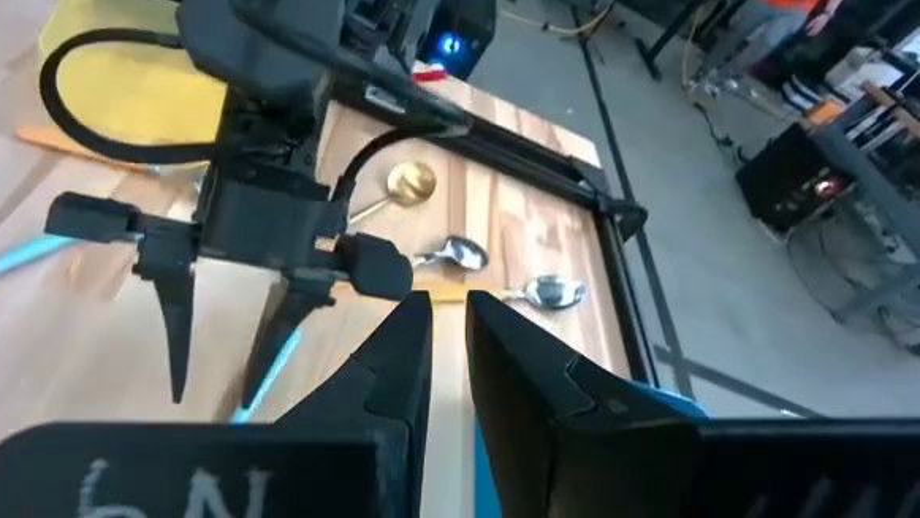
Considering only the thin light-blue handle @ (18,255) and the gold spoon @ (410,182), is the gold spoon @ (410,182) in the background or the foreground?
the background

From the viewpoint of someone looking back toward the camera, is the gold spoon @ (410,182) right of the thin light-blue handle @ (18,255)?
no

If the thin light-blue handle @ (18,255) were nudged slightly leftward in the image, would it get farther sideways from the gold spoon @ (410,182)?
yes

